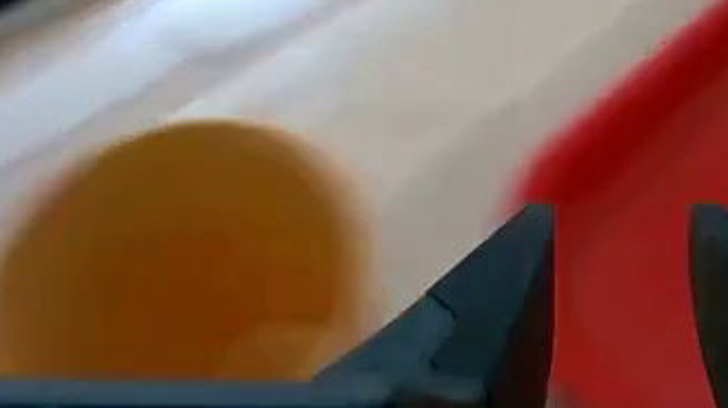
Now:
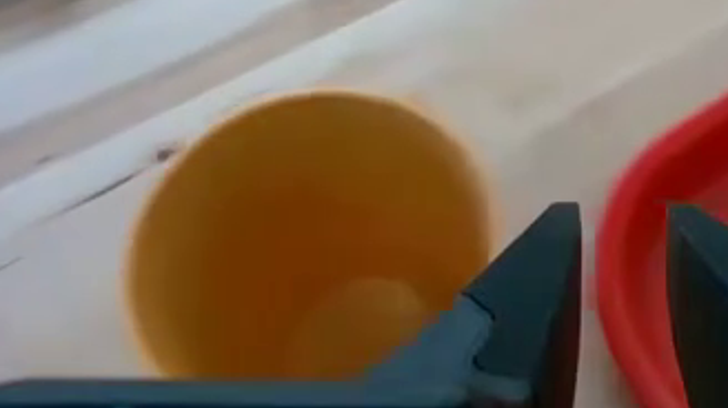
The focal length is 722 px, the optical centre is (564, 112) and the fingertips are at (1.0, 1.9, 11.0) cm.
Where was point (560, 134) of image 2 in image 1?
[454, 154]
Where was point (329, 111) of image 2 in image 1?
[199, 140]
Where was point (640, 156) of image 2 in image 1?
[530, 160]
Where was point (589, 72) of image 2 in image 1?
[477, 90]
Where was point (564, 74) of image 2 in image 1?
[454, 97]
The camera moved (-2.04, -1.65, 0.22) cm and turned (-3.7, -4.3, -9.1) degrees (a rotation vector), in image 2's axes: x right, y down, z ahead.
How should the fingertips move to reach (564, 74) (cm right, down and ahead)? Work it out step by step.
In image 1: (454, 97)
Lens distortion: small
Without the rotation = (454, 97) rotated by (3.7, 4.3, 9.1) degrees = (516, 38)
Disparity in x = 516 - 564 = -48 px
Pixels from centre = 516 - 564 = -48 px
Depth = (focal length · move right - pixels from centre · move ahead) / disparity = (722 · (-2.04) - (-48) · 0.22) / (-48) = (-1472.88 - (-10.56)) / (-48) = -1462.32 / (-48) = 30.5 cm
Right of the camera = (x - centre x) · depth / focal length = (564 - 564) · 30.5 / 722 = 0.0 cm
Down from the camera = (y - centre y) · depth / focal length = (74 - 112) · 30.5 / 722 = -1.6 cm
From the fingertips = (right, down, depth) - fingertips = (0.0, -1.6, 30.5) - (1.0, 1.9, 11.0) = (-1.0, -3.5, 19.5) cm
Would the fingertips close on that exact spot? no
